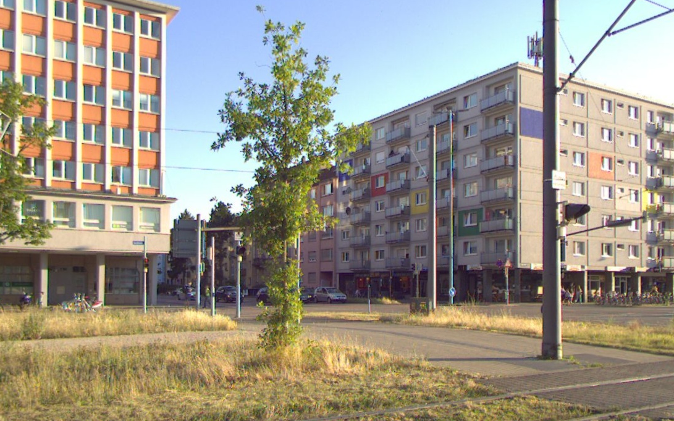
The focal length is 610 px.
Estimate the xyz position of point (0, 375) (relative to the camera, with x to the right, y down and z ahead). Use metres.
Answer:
(-5.02, 2.36, 8.68)

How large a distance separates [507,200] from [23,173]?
40.7 metres

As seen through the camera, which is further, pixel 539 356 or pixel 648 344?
pixel 648 344

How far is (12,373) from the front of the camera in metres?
8.28

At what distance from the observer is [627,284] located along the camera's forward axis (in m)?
65.6

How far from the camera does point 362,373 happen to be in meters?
9.42

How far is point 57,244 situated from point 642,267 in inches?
2411

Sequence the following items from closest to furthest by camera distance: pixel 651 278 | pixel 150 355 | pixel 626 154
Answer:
pixel 150 355, pixel 626 154, pixel 651 278

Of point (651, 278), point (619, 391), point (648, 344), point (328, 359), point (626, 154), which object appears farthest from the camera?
point (651, 278)

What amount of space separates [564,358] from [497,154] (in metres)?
47.4

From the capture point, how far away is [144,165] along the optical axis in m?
47.3

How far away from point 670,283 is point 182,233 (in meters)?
59.1

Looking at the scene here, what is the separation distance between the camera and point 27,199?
4223 cm

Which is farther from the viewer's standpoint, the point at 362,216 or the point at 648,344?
the point at 362,216

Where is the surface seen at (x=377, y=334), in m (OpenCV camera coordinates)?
(0.99, 2.90, 14.70)

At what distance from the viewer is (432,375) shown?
9.21m

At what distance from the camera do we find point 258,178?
10400mm

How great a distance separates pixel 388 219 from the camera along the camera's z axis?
236 ft

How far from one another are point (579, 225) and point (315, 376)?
5698 cm

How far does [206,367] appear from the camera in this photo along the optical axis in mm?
9053

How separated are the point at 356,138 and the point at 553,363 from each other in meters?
5.16

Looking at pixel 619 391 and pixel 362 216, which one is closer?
pixel 619 391

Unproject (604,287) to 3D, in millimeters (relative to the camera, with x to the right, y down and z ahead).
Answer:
(26984, 7562, 62426)
